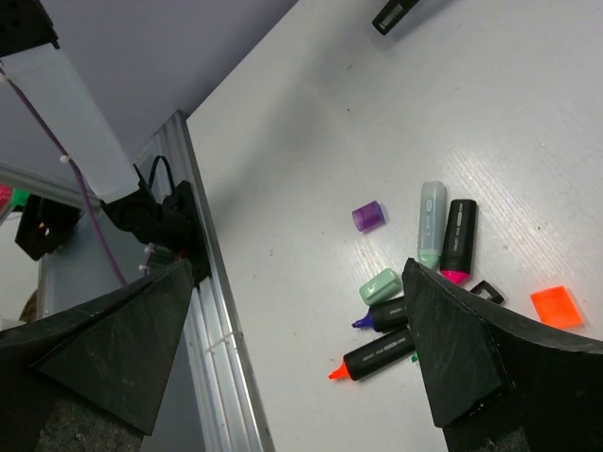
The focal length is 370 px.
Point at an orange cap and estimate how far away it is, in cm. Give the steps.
Location: (558, 313)
Endpoints: (540, 317), (572, 302)
Size in pixels = sqrt((572 - 540)^2 + (317 - 302)^2) = 35 px
Real size ≈ 2.6 cm
Distance from the camera = focal length * real size / size in pixels = 370 * 2.6 / 35 = 27.5 cm
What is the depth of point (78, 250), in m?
0.854
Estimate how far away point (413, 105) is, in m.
0.439
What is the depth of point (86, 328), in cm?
8.2
